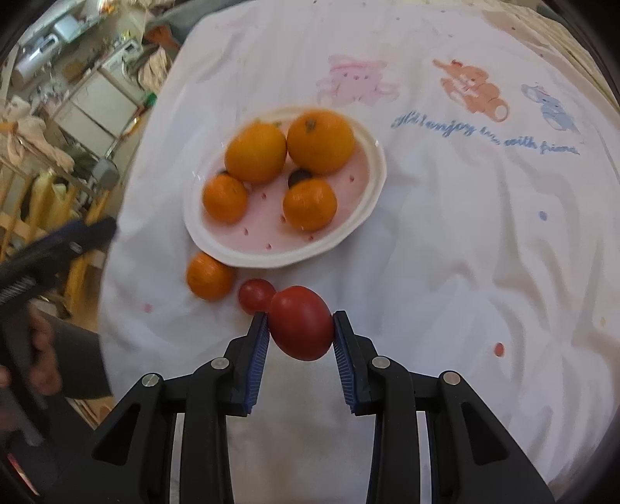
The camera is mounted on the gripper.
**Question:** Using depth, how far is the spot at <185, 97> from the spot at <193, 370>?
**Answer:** 0.403 m

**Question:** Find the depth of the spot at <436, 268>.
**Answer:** 0.156 m

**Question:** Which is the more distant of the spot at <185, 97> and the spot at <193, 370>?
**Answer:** the spot at <185, 97>

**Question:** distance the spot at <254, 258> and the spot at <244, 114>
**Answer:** 0.219 m

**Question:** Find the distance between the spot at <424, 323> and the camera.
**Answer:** 0.145 m

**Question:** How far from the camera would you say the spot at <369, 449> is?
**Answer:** 0.114 m

